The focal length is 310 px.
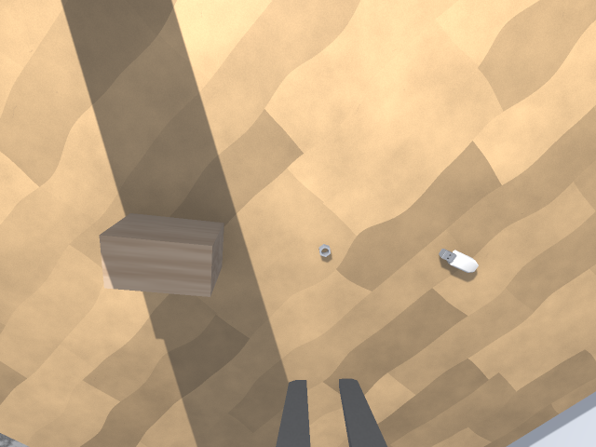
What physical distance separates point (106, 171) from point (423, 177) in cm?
26.3

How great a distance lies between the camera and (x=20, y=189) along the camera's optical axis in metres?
0.257

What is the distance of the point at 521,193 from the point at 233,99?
0.850 feet

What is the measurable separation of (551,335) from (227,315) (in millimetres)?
342

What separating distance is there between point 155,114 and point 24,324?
0.245 meters

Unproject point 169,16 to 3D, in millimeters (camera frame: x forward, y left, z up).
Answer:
(219, 90, 145)

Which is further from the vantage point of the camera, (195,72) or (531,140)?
(531,140)

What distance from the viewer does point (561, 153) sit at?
0.266 meters

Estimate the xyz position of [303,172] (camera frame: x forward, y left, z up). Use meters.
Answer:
(0.262, -0.004, 0.042)

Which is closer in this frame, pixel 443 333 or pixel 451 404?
pixel 443 333

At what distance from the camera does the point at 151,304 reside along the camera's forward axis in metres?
0.300

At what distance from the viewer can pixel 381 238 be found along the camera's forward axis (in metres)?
0.286

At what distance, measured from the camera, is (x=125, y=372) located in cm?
32.7

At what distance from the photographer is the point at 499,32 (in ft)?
0.760

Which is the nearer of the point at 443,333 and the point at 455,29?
the point at 455,29

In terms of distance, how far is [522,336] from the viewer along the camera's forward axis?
13.13 inches

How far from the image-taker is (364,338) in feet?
1.068
